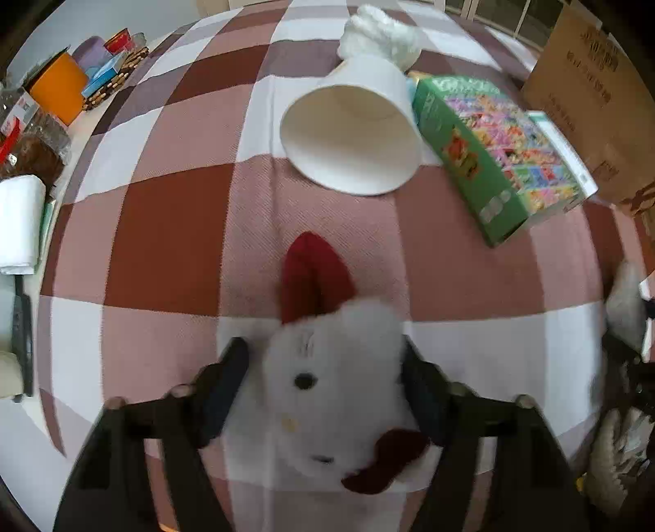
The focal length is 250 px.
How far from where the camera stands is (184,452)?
4.5 centimetres

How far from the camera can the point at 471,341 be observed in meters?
0.122

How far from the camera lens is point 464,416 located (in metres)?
0.056

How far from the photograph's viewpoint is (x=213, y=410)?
69mm

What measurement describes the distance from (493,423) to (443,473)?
2.7 centimetres

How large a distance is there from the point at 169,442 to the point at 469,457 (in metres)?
0.078

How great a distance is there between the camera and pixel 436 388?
0.242ft

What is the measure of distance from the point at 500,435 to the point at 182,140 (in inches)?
10.15

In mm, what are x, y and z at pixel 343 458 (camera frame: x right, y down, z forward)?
(7, 81, 88)

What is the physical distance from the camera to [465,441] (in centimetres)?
4.7

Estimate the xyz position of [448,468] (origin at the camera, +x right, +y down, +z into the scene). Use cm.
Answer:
(2.9, 4.6, 4.1)

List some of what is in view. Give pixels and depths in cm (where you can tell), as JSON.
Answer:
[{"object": "tipped paper cup", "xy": [352, 135]}, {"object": "checked tabletop", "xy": [172, 254], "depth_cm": 13.4}, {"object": "white plush toy", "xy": [332, 393]}]

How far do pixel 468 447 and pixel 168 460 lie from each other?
0.077 meters

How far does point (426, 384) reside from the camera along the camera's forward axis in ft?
0.249

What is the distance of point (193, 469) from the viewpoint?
0.040 meters
